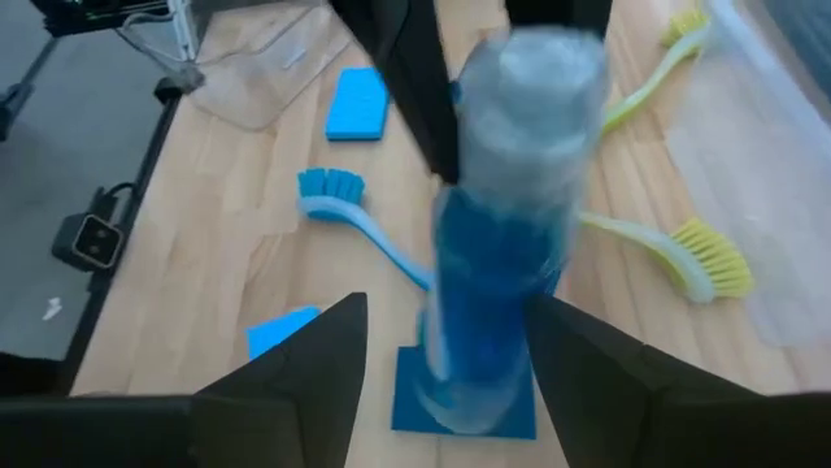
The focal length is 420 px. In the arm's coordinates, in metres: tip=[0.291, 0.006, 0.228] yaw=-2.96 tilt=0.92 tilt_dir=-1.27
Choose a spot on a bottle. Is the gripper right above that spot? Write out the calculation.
Bottle: at (533, 79)
Spot straight below the gripper: (455, 324)
Gap right in the image ≈ 0.021 m
Gap up in the image ≈ 0.031 m
Image right, in the arm's axes = (cos(yaw), sin(yaw)) = (cos(-2.96), sin(-2.96)) = (-0.984, -0.181)
Image up, in the arm's axes = (-sin(yaw), cos(yaw)) = (0.181, -0.984)
Move = gap right × image right + gap up × image up = 0.021 × (-0.984, -0.181) + 0.031 × (0.181, -0.984) = (-0.015, -0.034) m
New position = tip + move = (0.291, 0.006) + (-0.015, -0.034) = (0.276, -0.028) m
Length of the move = √((-0.015)² + (-0.034)²) = 0.037 m
Lined up (within 0.02 m)? 0.037 ≥ 0.02, so no
